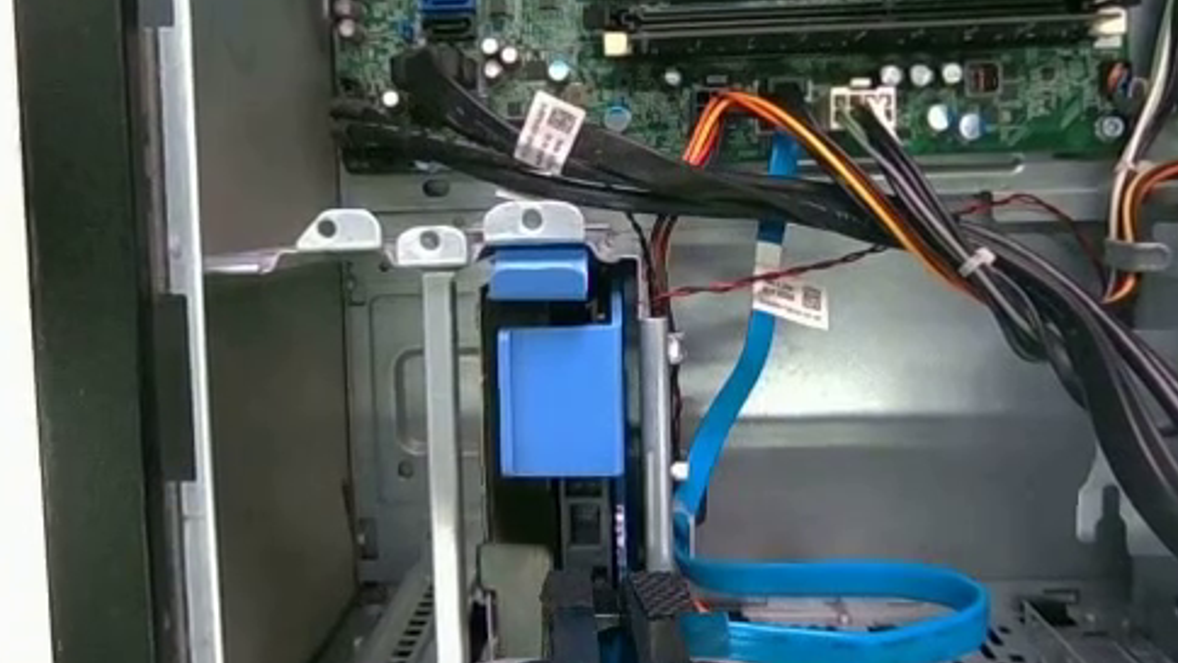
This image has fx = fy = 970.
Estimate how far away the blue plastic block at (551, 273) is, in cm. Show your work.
Actual span ≈ 1.6 cm
Edges: (491, 273), (586, 273)
Span in the image = 586 − 491 = 95 px
Depth = focal length × actual span ÷ span in the image = 970 × 1.6 ÷ 95 = 16.3 cm
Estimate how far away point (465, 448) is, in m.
0.176
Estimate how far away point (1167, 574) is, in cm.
28.6
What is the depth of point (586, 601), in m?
0.151
